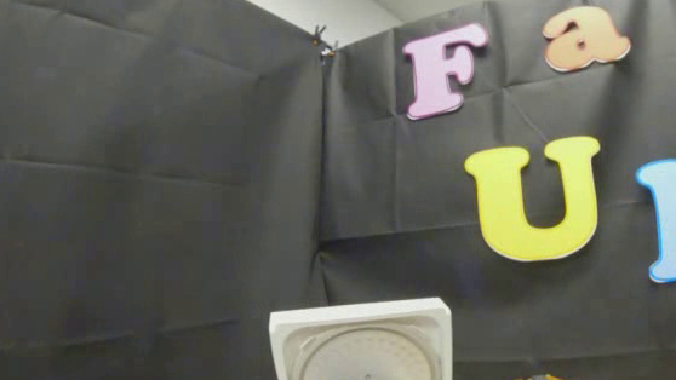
<question>How far back from the lens is pixel (446, 358)?</question>
<answer>roughly 50.7 centimetres</answer>
<question>What's the distance to pixel (536, 72) from the camera position?</question>
<answer>roughly 94.5 centimetres</answer>
<question>Is it pixel (175, 168) or pixel (331, 147) that's closer to the camera?</question>
<answer>pixel (175, 168)</answer>
<question>Distance of pixel (313, 185) from the lens?</question>
<answer>roughly 136.5 centimetres</answer>
